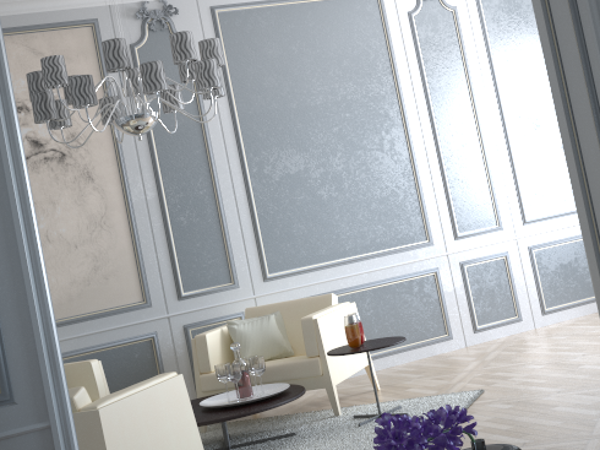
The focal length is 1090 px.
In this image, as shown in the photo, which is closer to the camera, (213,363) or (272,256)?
(213,363)

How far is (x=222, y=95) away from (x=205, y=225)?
1528 mm

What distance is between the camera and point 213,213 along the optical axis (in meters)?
6.99

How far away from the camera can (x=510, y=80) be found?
7961 millimetres

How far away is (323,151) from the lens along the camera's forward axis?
7333mm

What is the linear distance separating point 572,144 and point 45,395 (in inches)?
83.3

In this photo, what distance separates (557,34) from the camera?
156 inches

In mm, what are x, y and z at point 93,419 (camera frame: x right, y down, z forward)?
(-750, 706, 3990)

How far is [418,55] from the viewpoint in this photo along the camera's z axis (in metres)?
7.67

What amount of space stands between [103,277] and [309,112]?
5.85ft

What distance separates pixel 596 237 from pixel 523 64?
4284 millimetres

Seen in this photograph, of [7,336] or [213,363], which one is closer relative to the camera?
[7,336]

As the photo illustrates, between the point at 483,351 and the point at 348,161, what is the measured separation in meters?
1.55

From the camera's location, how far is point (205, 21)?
7.07m

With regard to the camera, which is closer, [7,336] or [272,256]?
[7,336]

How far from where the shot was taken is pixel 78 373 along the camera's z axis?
5.97 metres

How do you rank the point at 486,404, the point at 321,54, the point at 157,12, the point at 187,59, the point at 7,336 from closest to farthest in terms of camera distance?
the point at 7,336, the point at 187,59, the point at 486,404, the point at 157,12, the point at 321,54

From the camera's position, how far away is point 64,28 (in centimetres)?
671

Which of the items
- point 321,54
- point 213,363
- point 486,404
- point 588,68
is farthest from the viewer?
point 321,54

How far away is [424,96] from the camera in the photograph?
25.2 ft

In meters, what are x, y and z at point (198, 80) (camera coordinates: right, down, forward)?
(-0.49, -0.70, 5.24)

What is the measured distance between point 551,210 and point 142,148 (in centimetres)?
310

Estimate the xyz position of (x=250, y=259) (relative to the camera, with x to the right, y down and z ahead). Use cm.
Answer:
(-32, 22, 707)
